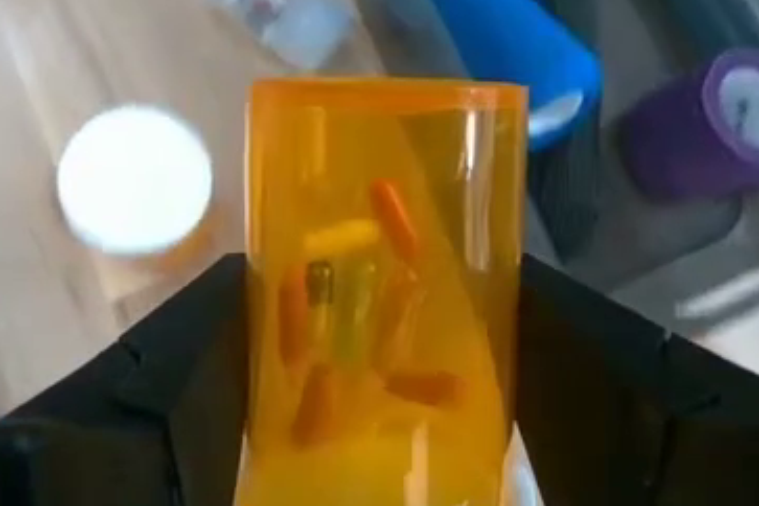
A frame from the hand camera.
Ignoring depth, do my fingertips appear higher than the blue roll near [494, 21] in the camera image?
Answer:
No.
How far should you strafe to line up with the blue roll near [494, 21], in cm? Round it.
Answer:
5 centimeters right.
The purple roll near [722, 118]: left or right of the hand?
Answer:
Right.
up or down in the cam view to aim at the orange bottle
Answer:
Up.
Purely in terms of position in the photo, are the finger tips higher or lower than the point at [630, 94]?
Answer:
Lower.
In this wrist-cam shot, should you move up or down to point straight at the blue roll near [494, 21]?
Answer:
Up.
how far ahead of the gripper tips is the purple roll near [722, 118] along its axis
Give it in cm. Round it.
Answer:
13 centimeters.
